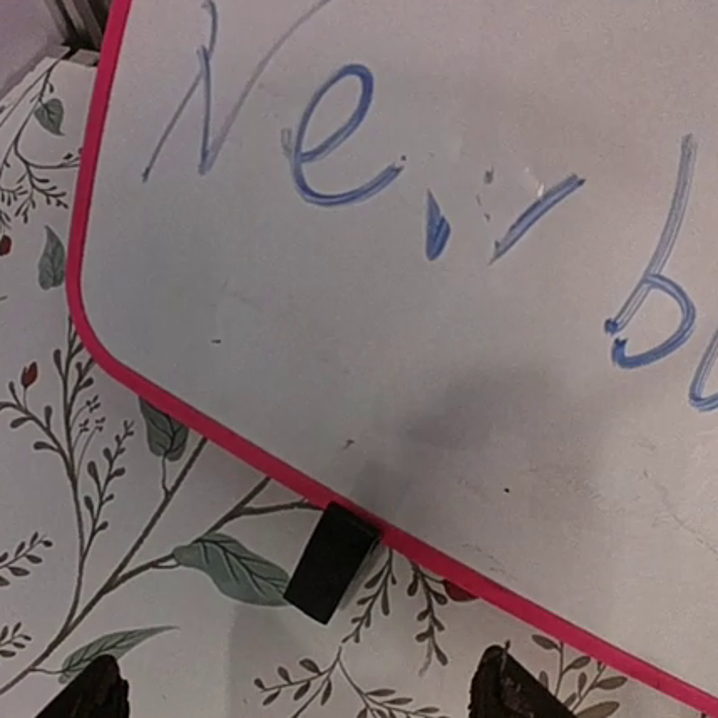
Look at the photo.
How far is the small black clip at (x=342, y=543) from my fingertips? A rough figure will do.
4 centimetres
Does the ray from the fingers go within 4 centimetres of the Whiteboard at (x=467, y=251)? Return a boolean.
false
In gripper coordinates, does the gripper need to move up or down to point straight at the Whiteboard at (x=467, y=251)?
up
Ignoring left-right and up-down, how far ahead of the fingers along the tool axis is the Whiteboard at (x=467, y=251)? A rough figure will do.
4 centimetres
